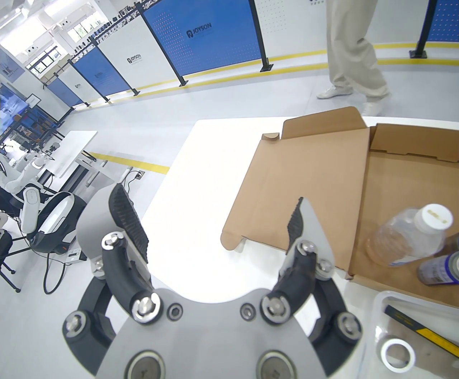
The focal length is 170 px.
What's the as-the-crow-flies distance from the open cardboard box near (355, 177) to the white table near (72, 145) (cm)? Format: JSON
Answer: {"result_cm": 240.3}
